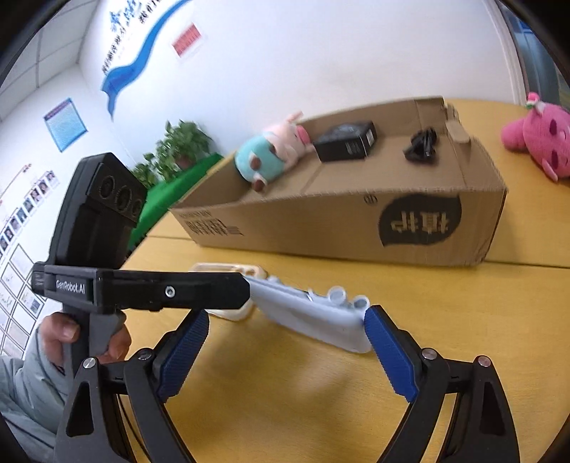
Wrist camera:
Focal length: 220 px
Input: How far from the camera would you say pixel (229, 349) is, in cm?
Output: That's 21 cm.
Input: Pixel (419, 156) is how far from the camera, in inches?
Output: Pixel (419, 156) sits about 10 in away.
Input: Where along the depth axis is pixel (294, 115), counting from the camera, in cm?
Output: 42 cm.
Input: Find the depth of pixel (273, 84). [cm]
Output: The camera is 81 cm from pixel (273, 84).
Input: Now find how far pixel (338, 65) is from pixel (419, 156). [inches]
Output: Roughly 27 in in a straight line.
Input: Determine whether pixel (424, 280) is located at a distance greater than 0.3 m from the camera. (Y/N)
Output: N
